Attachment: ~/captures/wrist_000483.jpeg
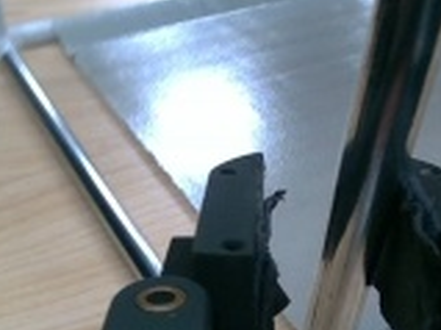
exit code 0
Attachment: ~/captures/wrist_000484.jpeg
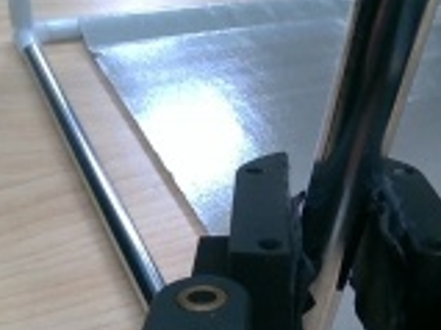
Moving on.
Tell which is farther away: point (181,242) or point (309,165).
Point (309,165).
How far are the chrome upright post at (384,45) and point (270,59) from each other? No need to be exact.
Approximately 0.26 m.
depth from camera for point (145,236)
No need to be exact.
Approximately 0.22 m.
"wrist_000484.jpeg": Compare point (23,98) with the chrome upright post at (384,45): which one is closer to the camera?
The chrome upright post at (384,45).
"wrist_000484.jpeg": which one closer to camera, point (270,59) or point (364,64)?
Point (364,64).
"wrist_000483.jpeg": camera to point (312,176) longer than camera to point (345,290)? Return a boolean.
True
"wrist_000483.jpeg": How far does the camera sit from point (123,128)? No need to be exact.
Approximately 0.27 m.
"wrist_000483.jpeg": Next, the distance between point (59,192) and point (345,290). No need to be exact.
Approximately 0.17 m.
